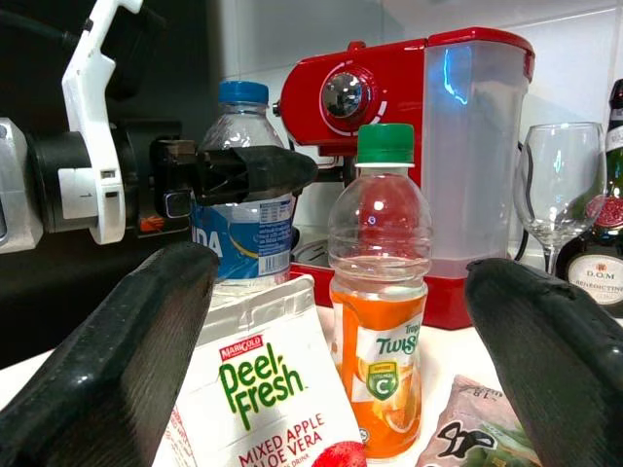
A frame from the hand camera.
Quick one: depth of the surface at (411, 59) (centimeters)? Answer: About 37.9 centimeters.
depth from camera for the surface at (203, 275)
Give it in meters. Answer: It's roughly 0.090 meters from the lens.
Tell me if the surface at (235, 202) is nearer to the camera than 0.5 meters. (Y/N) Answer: Y
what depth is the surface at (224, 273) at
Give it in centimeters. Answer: Around 23.4 centimeters.
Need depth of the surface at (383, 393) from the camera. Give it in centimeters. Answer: Its depth is about 21.1 centimeters.
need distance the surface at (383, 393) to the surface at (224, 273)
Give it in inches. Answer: Around 4.4 inches, point to point.
